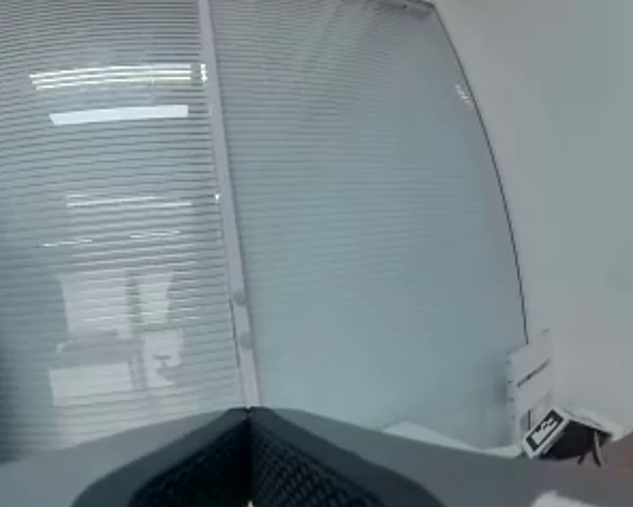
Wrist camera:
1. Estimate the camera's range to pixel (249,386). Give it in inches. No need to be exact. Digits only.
29
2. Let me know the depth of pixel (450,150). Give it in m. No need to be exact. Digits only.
1.16
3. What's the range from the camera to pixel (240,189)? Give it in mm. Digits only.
810
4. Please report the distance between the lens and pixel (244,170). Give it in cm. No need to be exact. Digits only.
82
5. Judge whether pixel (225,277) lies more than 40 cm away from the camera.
yes
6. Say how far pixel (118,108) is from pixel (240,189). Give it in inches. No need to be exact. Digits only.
16
